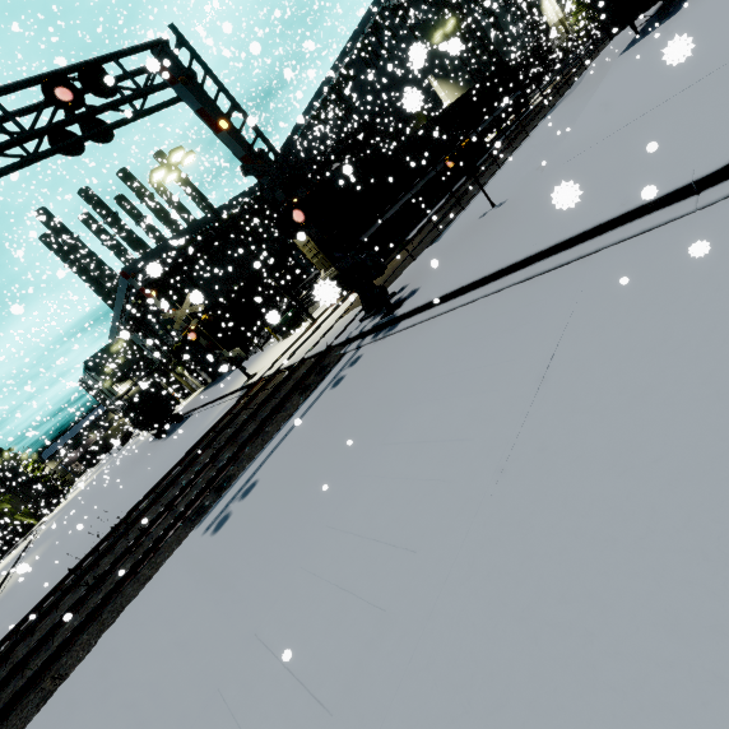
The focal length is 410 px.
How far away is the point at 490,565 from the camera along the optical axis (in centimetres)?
329

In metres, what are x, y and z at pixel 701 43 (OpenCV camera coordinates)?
(9.00, -8.55, 10.35)

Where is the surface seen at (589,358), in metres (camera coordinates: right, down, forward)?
(2.45, -0.06, 4.34)

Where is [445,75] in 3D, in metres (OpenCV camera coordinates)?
(8.31, -29.45, 40.72)

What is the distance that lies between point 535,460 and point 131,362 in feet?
286

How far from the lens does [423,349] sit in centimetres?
809

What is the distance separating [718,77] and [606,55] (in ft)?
87.4

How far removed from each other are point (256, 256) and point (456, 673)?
66.8ft

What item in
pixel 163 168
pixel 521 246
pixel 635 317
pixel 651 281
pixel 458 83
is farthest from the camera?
pixel 458 83

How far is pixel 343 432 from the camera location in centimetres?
765

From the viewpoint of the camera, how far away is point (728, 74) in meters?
7.26

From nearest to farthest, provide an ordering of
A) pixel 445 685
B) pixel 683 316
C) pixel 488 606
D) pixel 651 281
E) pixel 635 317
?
pixel 445 685
pixel 488 606
pixel 683 316
pixel 635 317
pixel 651 281

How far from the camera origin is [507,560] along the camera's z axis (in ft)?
10.5

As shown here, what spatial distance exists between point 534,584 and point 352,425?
196 inches

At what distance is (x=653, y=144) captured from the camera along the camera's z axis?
22.1 ft

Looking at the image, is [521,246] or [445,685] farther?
[521,246]

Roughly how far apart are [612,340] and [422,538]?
2900 mm

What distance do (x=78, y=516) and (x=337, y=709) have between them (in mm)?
35142

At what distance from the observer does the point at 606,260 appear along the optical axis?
18.8 ft

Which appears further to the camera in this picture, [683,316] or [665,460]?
[683,316]

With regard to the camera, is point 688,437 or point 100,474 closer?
point 688,437

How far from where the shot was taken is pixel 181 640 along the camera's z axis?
596 cm

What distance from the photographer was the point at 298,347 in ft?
58.3
